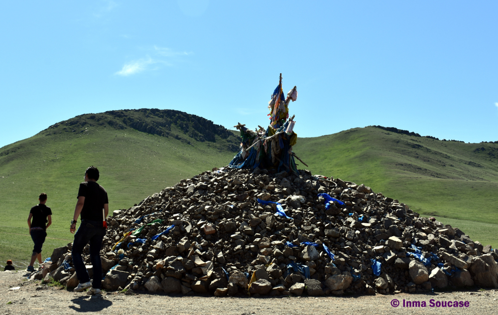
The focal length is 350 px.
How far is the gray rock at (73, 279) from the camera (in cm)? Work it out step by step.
Endpoints: (76, 275), (67, 288)
Actual size ~ 33.1 cm
Apparent size = sqrt((76 - 67)**2 + (288 - 275)**2) = 16 px
Depth = focal length * actual size / apparent size = 350 * 33.1 / 16 = 724.1 cm
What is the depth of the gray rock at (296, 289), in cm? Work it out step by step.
Endpoints: (289, 289), (304, 288)
Actual size ~ 29.9 cm
Apparent size = sqrt((304 - 289)**2 + (289 - 288)**2) = 15 px
Depth = focal length * actual size / apparent size = 350 * 29.9 / 15 = 697.7 cm
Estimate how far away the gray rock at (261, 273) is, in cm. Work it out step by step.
Endpoints: (254, 274), (268, 274)
Actual size ~ 28.5 cm
Apparent size = 268 - 254 = 14 px
Depth = focal length * actual size / apparent size = 350 * 28.5 / 14 = 712.5 cm
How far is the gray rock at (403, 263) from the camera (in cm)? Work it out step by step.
Endpoints: (394, 261), (410, 261)
Actual size ~ 37.5 cm
Apparent size = 410 - 394 = 16 px
Depth = focal length * actual size / apparent size = 350 * 37.5 / 16 = 820.3 cm
